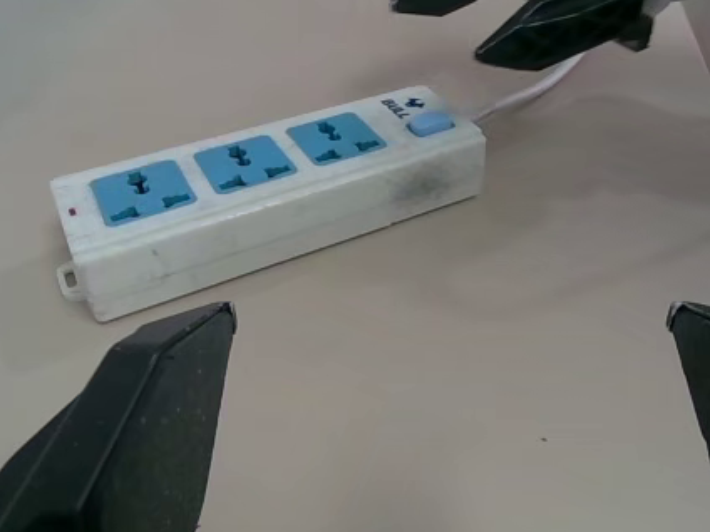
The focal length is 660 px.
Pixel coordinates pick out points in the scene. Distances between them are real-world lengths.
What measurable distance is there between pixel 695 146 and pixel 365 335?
221 mm

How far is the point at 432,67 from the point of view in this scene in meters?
0.411

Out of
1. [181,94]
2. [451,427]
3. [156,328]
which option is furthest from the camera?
[181,94]

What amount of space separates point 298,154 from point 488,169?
101 mm

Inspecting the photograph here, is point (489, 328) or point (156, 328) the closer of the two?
point (156, 328)

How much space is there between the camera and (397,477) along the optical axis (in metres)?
0.200

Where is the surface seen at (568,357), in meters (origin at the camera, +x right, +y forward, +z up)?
(0.077, 0.235, -0.033)

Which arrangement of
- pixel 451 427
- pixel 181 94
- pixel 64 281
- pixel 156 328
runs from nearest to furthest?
pixel 156 328, pixel 451 427, pixel 64 281, pixel 181 94

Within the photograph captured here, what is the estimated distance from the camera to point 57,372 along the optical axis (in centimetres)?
23.4

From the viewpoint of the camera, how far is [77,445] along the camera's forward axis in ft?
0.212

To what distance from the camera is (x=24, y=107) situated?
37.8 centimetres

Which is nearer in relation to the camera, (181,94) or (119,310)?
(119,310)

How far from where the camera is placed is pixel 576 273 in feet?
0.883

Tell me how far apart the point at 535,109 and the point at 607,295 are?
150 millimetres

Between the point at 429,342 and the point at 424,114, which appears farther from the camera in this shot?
the point at 424,114

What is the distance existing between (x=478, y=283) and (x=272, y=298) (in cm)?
8.3

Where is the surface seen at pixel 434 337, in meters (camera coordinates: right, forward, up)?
(0.030, 0.244, -0.026)

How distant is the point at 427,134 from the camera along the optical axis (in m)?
0.291

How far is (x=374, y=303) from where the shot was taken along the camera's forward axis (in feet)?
0.848

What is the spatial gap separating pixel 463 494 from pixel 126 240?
148 mm

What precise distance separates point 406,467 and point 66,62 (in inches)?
13.76

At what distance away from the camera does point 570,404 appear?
0.219 m

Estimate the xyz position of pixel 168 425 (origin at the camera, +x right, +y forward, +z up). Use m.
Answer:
(-0.021, 0.076, -0.018)
